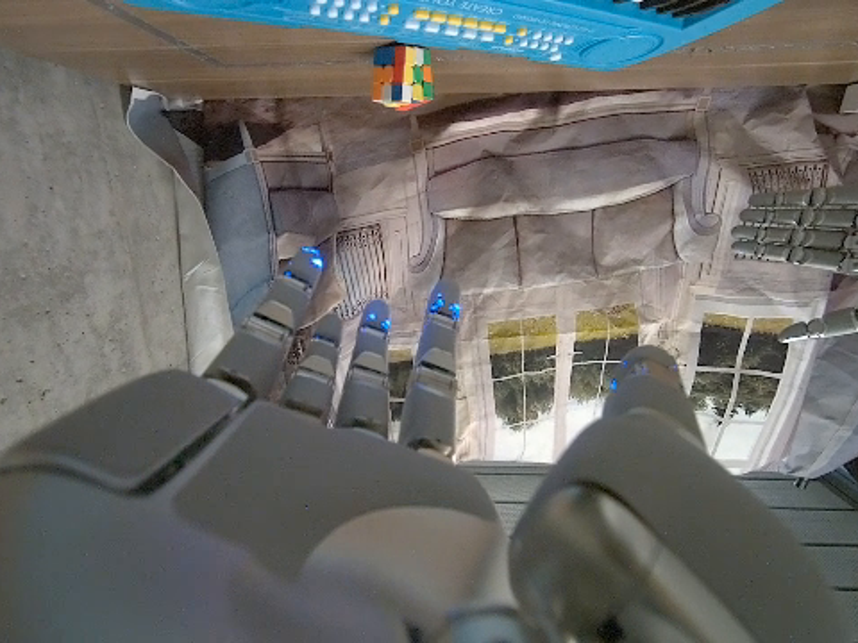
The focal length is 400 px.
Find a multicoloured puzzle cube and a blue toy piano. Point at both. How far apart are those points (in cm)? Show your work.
Multicoloured puzzle cube: pixel (401, 81), depth ≈ 48.4 cm
Blue toy piano: pixel (596, 34), depth ≈ 31.3 cm
Difference in the image plane ≈ 16.8 cm
Depth difference = 48.4 - 31.3 = 17.1 cm
Total distance = √(difference in the image plane² + depth difference²) = √(16.8² + 17.1²) = 24.0 cm
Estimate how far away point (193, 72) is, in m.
0.61
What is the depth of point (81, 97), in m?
0.62
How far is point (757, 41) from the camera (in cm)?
50.0
